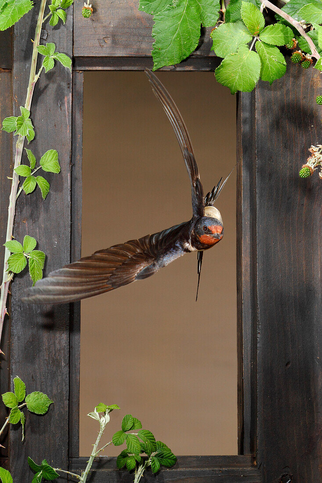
Edge to edge, the green leaf located at [240, 70] spans 3.9 cm.
Straight-line distance, the green leaf located at [240, 70] to the barn swallow located at [146, 247]: 16.9 cm.
